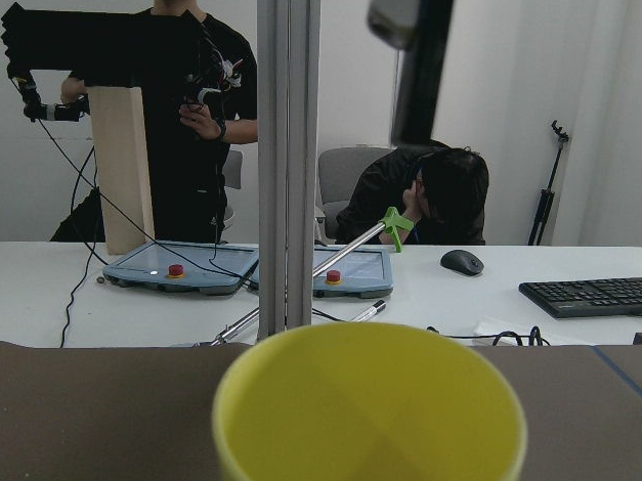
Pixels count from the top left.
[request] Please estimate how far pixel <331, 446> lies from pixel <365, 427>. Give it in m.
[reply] ~0.011 m
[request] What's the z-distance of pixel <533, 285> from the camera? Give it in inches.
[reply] ~40.5 in
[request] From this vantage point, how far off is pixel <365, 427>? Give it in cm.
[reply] ~14.1 cm
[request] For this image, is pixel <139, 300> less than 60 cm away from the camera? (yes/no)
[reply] no
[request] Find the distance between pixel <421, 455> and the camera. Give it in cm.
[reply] ~13.3 cm
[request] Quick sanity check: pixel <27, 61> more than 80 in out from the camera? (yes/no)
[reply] no
